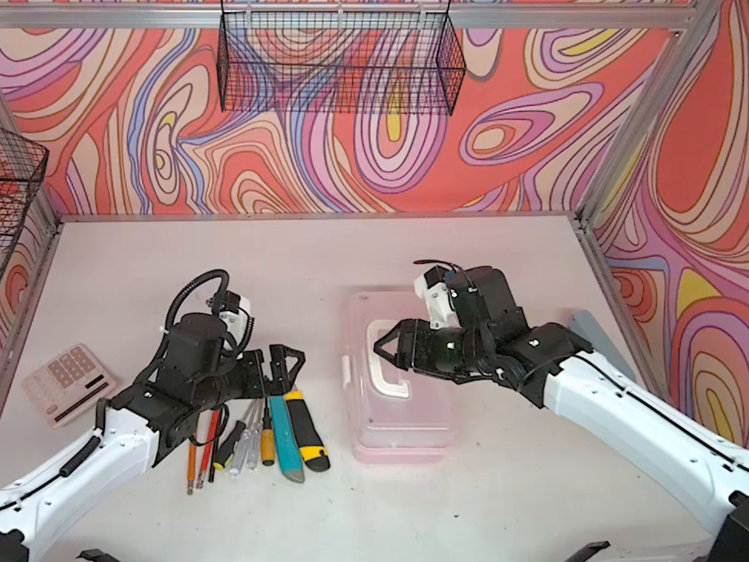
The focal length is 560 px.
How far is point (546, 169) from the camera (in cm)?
120.2
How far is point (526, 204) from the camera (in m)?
1.273
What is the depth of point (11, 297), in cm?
111.1
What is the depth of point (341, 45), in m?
0.996
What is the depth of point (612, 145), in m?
1.151
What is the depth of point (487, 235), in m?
1.271
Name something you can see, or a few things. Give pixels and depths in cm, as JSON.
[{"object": "pink calculator", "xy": [70, 382], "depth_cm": 95.2}]
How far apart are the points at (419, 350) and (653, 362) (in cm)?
61.8
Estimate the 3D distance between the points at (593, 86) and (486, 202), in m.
0.315
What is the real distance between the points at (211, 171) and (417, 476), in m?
0.717
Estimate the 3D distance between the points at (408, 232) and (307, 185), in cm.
24.9
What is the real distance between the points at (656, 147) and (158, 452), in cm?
103.4
